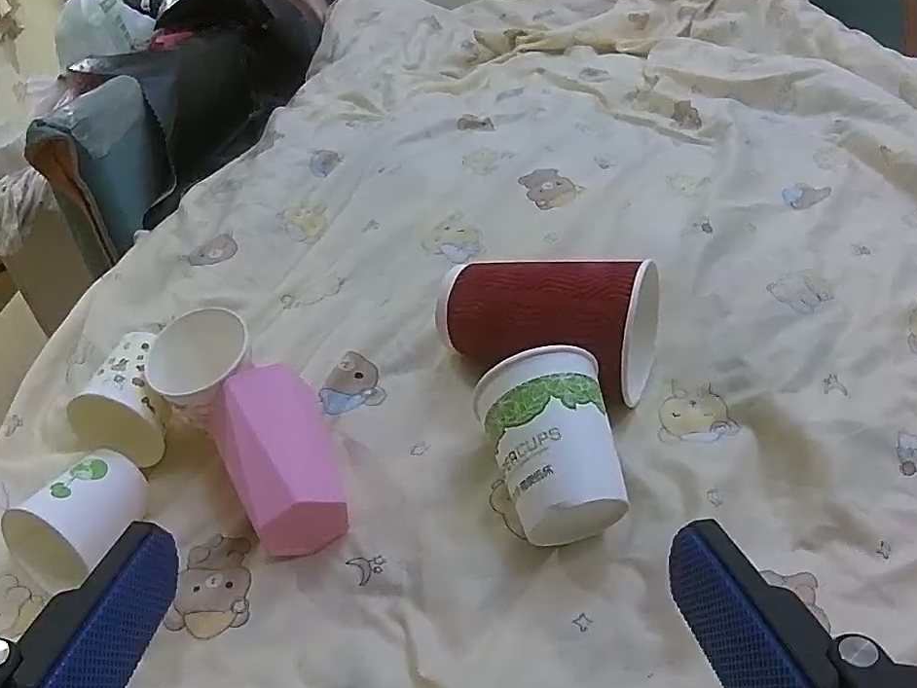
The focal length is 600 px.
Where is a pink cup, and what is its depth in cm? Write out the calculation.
Pixel: (265, 427)
Endpoints: (232, 480), (327, 437)
Size in the image = √((327 - 232)² + (480 - 437)²) = 104 px
Real size ≈ 5.6 cm
Distance = focal length · real size / size in the image = 600 · 5.6 / 104 = 32.3 cm
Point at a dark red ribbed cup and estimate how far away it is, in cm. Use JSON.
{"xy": [497, 312], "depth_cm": 35.1}
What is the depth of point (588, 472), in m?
0.262
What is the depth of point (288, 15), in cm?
109.5
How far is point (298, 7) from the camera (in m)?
1.127
